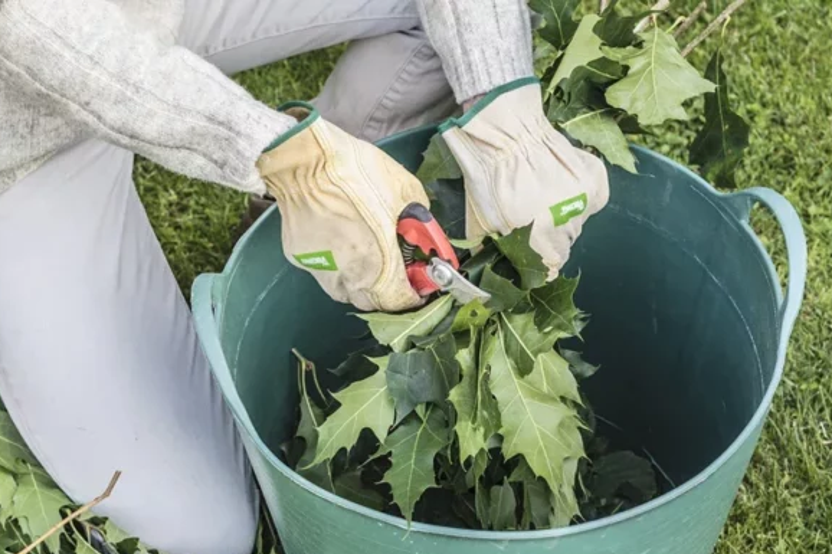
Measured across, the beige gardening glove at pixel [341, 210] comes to 0.4 feet.
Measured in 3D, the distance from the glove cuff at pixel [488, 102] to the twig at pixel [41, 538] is 1.7 feet.
